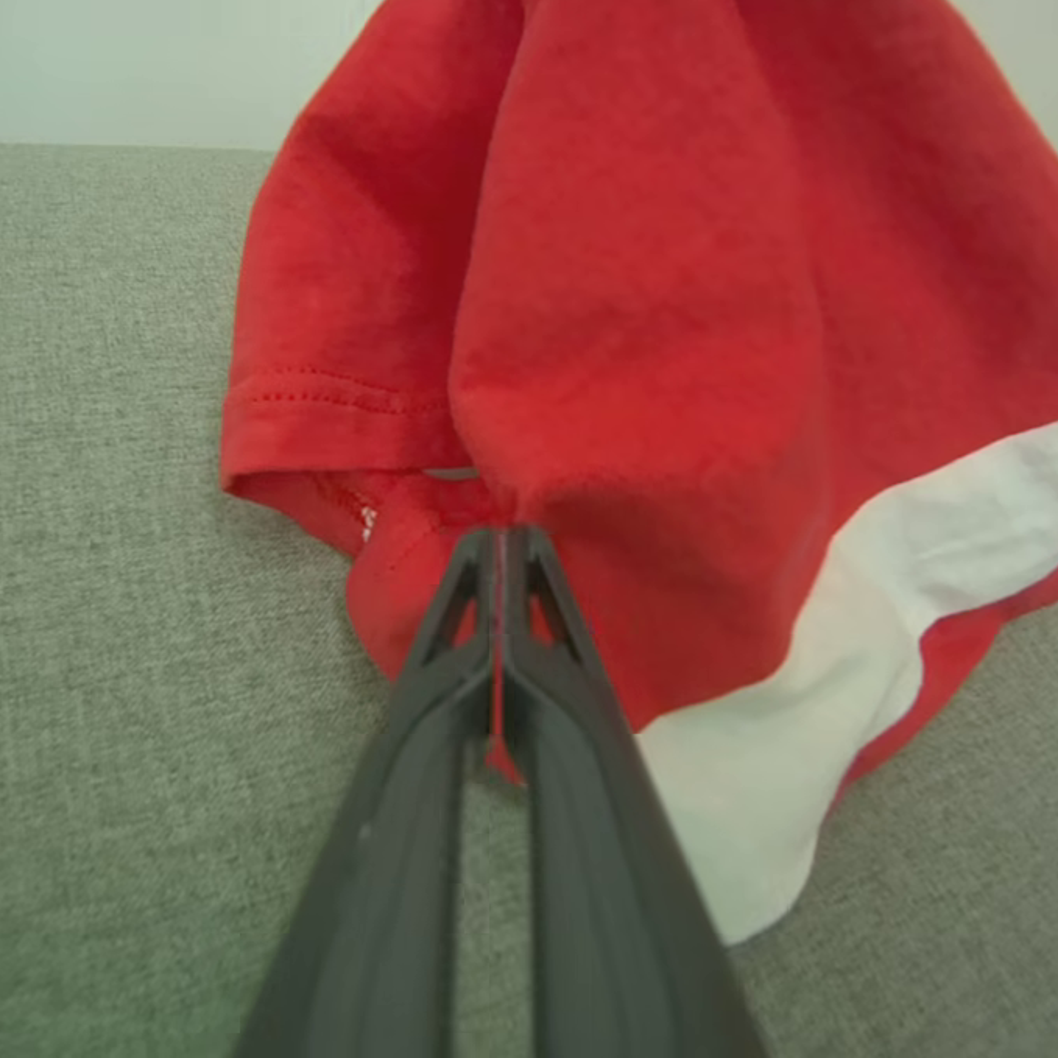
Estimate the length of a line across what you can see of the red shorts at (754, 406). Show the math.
Actual size ≈ 18.8 cm
Edge pixels: (350, 48), (1003, 627)
Size in pixels = √((1003 - 350)² + (627 - 48)²) = 873 px
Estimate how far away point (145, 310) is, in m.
0.209
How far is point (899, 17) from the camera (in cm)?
12.3
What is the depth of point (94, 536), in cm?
15.0
